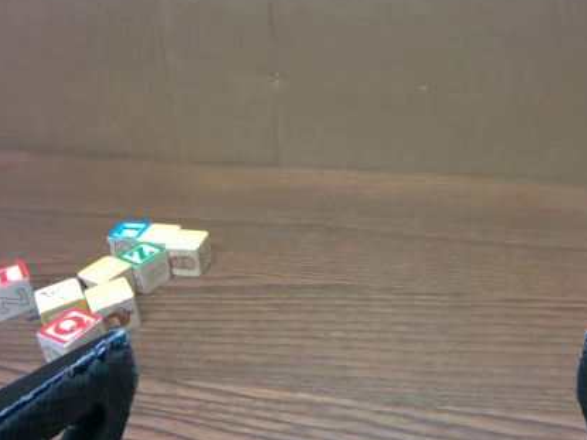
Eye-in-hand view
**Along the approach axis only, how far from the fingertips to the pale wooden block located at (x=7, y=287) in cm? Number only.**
21.8

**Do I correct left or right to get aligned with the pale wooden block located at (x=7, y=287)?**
left

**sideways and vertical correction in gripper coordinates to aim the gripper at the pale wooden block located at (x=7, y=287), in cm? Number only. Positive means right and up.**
-27.3, -14.9

